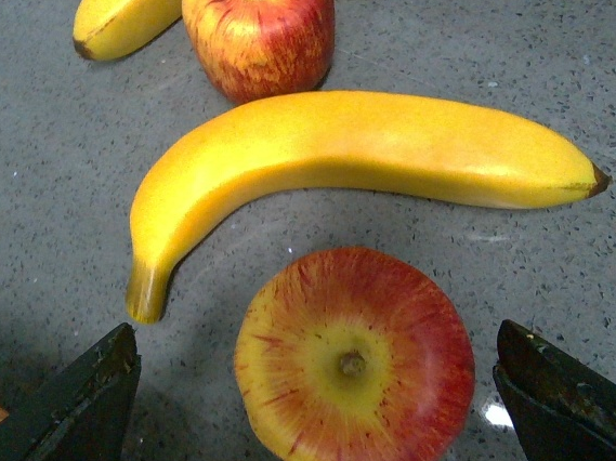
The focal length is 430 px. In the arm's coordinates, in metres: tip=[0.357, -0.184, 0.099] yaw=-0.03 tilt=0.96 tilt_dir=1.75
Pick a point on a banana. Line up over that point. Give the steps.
Banana: pixel (407, 144)
Where the gripper would land: (318, 340)
Gap right in the image ≈ 0.032 m
Gap up in the image ≈ 0.076 m
Image right, in the arm's axes = (cos(yaw), sin(yaw)) = (cos(-0.03), sin(-0.03)) = (1.000, -0.030)
Image up, in the arm's axes = (-sin(yaw), cos(yaw)) = (0.030, 1.000)
Move = gap right · image right + gap up · image up = 0.032 · (1.000, -0.030) + 0.076 · (0.030, 1.000) = (0.034, 0.075) m
Target = tip + move = (0.357, -0.184) + (0.034, 0.075) = (0.391, -0.109) m
Distance to move = √(0.034² + 0.075²) = 0.082 m
Lined up before moving (within 0.02 m)? 0.082 ≥ 0.02, so no
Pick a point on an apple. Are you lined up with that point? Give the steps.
Apple: pixel (354, 357)
Where the gripper would land: (318, 340)
Gap right in the image ≈ 0.009 m
Gap up in the image ≈ -0.005 m
Image right, in the arm's axes = (cos(yaw), sin(yaw)) = (cos(-0.03), sin(-0.03)) = (1.000, -0.030)
Image up, in the arm's axes = (-sin(yaw), cos(yaw)) = (0.030, 1.000)
Move = gap right · image right + gap up · image up = 0.009 · (1.000, -0.030) + (-0.005) · (0.030, 1.000) = (0.009, -0.005) m
Target = tip + move = (0.357, -0.184) + (0.009, -0.005) = (0.366, -0.189) m
Distance to move = √(0.009² + (-0.005)²) = 0.010 m
Lined up (within 0.02 m)? 0.010 < 0.02, so yes
